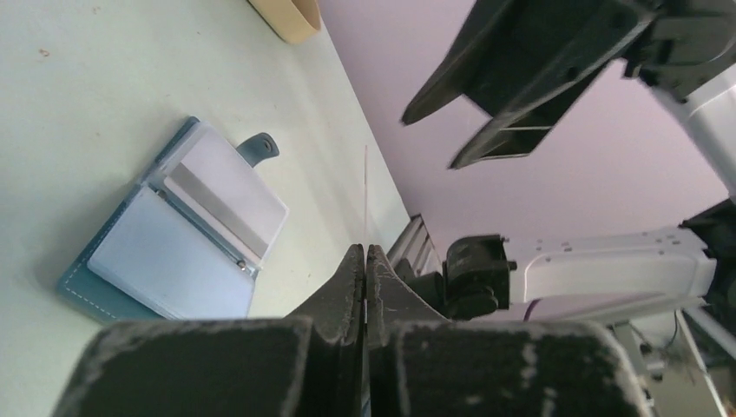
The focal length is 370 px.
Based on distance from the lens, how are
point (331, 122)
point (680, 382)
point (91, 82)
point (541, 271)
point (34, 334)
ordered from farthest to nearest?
point (680, 382)
point (331, 122)
point (541, 271)
point (91, 82)
point (34, 334)

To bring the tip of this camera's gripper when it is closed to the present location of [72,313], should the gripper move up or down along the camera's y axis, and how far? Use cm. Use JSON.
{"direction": "down", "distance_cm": 2.8}

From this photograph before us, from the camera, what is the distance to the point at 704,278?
1.200ft

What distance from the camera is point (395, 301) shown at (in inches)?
3.49

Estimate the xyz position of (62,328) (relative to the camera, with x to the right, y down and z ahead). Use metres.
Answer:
(-0.132, 0.051, 0.159)

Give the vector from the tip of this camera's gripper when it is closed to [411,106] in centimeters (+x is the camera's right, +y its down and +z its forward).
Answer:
(2.7, -8.0, 7.5)

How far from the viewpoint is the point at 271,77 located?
0.41 meters

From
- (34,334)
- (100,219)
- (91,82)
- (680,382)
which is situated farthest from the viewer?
(680,382)

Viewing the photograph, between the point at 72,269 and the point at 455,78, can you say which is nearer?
the point at 72,269

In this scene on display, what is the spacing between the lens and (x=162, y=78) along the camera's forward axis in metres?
0.26

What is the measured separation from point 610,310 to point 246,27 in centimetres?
75.2

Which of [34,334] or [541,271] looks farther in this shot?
[541,271]

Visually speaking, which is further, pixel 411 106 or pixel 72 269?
pixel 411 106

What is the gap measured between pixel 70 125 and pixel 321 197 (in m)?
0.25

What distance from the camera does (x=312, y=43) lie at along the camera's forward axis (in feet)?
1.88

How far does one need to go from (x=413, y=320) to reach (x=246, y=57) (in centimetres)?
37.5

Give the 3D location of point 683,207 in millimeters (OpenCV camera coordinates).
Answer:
(544, -5, 640)

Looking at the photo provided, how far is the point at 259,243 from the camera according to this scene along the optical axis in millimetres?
271

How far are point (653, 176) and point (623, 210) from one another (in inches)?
2.87

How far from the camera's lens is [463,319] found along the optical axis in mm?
422

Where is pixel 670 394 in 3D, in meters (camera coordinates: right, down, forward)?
(0.669, 0.411, 0.822)

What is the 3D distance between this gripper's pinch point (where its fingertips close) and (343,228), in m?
0.29

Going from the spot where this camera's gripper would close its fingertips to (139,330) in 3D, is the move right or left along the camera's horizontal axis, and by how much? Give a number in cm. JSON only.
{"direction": "left", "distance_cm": 1.9}

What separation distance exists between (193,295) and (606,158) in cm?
69.9

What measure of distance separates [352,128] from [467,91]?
0.36 meters

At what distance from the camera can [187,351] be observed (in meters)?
0.03

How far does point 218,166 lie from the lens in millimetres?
255
